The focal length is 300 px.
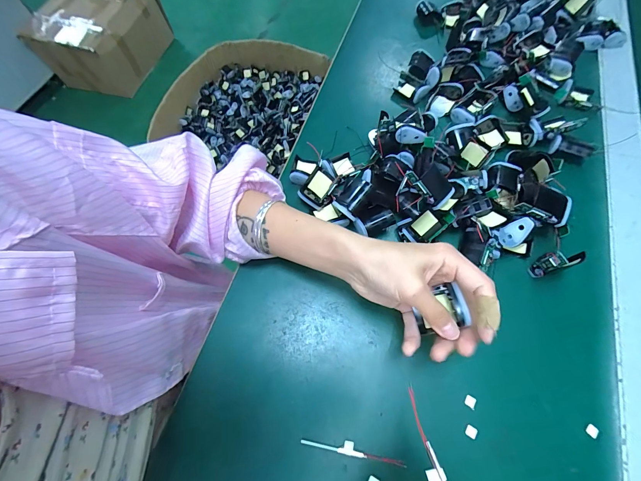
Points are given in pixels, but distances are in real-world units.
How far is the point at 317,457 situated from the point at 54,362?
0.727ft

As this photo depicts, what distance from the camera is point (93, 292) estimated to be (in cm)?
23.5

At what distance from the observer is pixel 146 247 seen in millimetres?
270

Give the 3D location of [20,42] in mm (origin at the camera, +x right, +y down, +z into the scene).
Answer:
(-1370, -905, 1358)

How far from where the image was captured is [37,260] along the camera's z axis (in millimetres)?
168

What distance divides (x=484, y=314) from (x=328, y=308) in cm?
15.7

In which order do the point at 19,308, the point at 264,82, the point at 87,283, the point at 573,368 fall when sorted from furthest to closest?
the point at 264,82
the point at 573,368
the point at 87,283
the point at 19,308

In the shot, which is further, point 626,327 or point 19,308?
point 626,327

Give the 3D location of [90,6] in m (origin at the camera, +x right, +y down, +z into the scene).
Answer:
(-1.195, -1.216, 1.536)

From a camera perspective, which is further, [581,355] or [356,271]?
[581,355]

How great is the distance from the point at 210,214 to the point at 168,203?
0.140 ft

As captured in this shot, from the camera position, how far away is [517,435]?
279mm

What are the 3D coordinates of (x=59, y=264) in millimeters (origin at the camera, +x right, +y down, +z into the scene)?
(-151, 14, 176)

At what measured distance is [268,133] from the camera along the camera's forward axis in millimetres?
1041

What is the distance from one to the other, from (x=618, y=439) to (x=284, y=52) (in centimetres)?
123.4

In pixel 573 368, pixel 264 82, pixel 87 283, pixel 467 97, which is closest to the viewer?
pixel 87 283

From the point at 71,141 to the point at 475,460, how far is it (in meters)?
0.43

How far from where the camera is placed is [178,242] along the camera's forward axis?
31.6 cm

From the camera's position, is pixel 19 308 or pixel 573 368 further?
pixel 573 368

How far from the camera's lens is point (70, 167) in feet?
0.70

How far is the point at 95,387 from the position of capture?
193 millimetres

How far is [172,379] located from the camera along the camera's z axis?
279 mm

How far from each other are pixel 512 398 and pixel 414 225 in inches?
7.37
